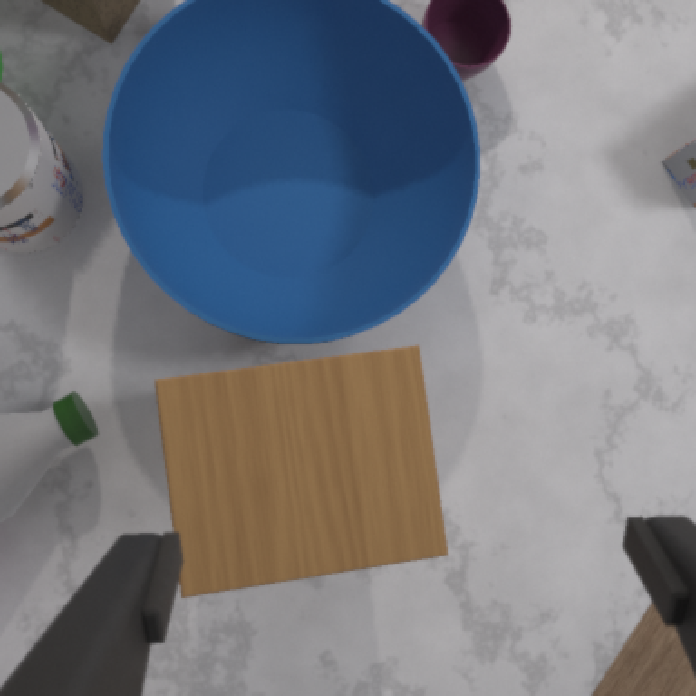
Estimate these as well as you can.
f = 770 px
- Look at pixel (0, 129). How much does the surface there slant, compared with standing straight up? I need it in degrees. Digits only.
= 90
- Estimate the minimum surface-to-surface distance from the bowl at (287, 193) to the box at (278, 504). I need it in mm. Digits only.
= 13
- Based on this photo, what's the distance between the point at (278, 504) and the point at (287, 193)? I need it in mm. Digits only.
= 288
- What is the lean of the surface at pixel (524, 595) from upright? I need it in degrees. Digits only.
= 90
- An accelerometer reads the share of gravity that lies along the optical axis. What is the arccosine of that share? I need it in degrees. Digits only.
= 8
